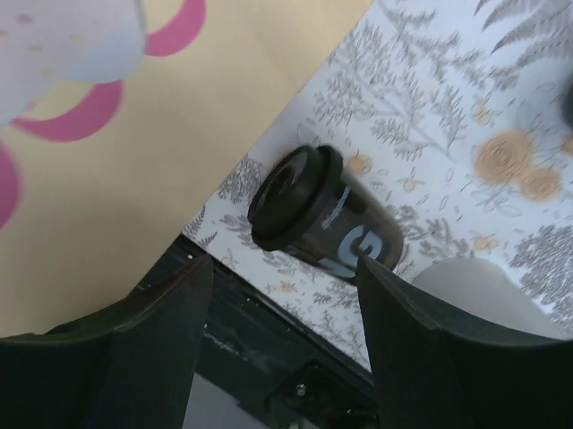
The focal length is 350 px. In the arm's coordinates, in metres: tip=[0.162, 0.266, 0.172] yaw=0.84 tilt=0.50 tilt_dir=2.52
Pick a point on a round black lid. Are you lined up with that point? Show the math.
Round black lid: pixel (289, 201)
Going straight down, the gripper lands at: (292, 201)
Error right in the image ≈ -0.001 m
Error up in the image ≈ 0.000 m
Image right, in the arm's axes = (cos(yaw), sin(yaw)) = (cos(0.84), sin(0.84)) = (0.667, 0.745)
Image up, in the arm's axes = (-sin(yaw), cos(yaw)) = (-0.745, 0.667)
Move = error right × image right + error up × image up = -0.001 × (0.667, 0.745) + 0.000 × (-0.745, 0.667) = (-0.001, -0.001) m
Target = tip + move = (0.162, 0.266) + (-0.001, -0.001) = (0.161, 0.265) m
Length of the move = √((-0.001)² + (-0.001)²) = 0.001 m
Lined up (within 0.02 m)? 0.001 < 0.02, so yes
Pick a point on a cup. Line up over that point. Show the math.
Cup: pixel (311, 212)
Going straight down, the gripper lands at: (292, 201)
Error right in the image ≈ 0.012 m
Error up in the image ≈ -0.005 m
Image right, in the arm's axes = (cos(yaw), sin(yaw)) = (cos(0.84), sin(0.84)) = (0.667, 0.745)
Image up, in the arm's axes = (-sin(yaw), cos(yaw)) = (-0.745, 0.667)
Move = error right × image right + error up × image up = 0.012 × (0.667, 0.745) + (-0.005) × (-0.745, 0.667) = (0.012, 0.006) m
Target = tip + move = (0.162, 0.266) + (0.012, 0.006) = (0.174, 0.272) m
Length of the move = √(0.012² + 0.006²) = 0.013 m
Lined up before the move (within 0.02 m)? 0.013 < 0.02, so yes
